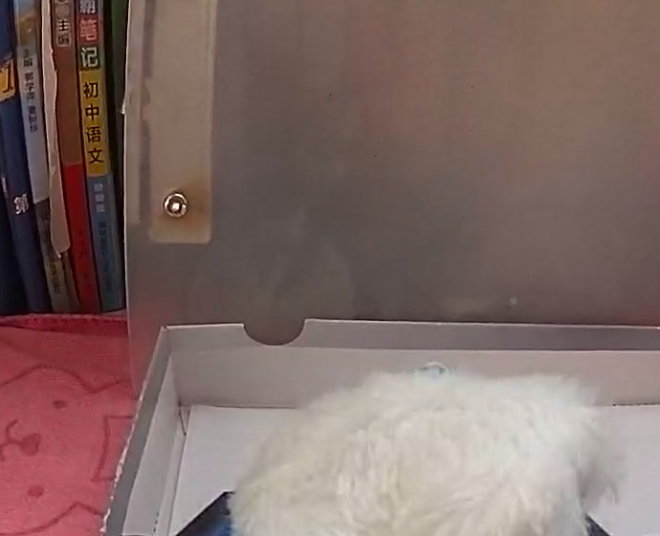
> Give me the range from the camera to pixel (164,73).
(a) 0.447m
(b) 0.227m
b
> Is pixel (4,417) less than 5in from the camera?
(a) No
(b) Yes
a
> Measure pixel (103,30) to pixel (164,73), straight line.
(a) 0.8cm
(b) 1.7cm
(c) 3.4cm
c
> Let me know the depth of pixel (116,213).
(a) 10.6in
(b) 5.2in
a
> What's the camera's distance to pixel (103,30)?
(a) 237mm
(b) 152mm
a
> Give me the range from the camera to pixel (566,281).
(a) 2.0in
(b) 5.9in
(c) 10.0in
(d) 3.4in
c
